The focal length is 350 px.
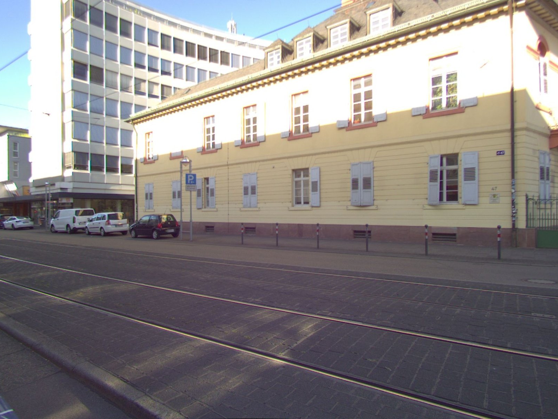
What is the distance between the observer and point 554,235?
12987 millimetres

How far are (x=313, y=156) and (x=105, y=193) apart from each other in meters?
29.8

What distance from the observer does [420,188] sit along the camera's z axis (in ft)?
50.6

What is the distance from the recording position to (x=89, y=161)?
37.2m

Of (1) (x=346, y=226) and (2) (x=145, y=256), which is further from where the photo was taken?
(1) (x=346, y=226)

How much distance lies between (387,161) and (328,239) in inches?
182

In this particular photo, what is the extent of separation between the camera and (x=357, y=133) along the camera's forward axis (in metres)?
17.0

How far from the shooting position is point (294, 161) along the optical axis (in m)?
19.1

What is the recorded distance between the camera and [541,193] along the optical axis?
1413cm

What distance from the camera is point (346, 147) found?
1727 centimetres

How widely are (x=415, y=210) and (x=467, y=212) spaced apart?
1927 mm

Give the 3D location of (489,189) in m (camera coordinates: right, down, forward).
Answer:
(8.03, -0.77, 13.99)

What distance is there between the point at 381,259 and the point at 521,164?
22.3 ft

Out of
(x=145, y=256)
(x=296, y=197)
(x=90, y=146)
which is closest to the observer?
(x=145, y=256)

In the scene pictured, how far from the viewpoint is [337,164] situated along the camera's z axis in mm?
17618

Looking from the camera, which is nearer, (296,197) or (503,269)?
(503,269)

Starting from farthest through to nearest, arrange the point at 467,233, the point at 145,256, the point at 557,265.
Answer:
1. the point at 467,233
2. the point at 145,256
3. the point at 557,265

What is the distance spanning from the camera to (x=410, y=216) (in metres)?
15.6

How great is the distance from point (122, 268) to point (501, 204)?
44.3ft

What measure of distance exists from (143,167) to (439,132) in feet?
70.8

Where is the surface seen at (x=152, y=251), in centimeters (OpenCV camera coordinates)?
(-523, 170, 1408)

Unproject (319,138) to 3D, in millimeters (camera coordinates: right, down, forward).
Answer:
(2082, -3574, 18211)

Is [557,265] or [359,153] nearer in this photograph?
[557,265]
